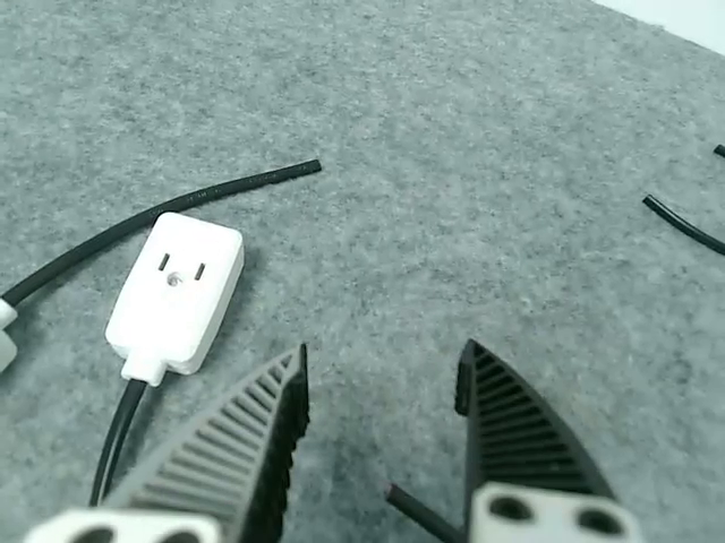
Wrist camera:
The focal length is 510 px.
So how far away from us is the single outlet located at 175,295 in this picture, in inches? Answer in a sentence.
In this image, the depth of the single outlet located at 175,295 is roughly 6.3 in.
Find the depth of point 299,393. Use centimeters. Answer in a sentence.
In this image, the depth of point 299,393 is roughly 11.2 cm.
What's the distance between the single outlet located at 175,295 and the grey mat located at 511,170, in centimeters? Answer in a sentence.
A string stretched from the single outlet located at 175,295 to the grey mat located at 511,170 would measure 16.2 cm.
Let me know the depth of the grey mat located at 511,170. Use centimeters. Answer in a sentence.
The grey mat located at 511,170 is at a depth of 24.0 cm.
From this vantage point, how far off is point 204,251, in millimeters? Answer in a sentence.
Point 204,251 sits 168 mm from the camera.
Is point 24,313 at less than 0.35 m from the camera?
yes
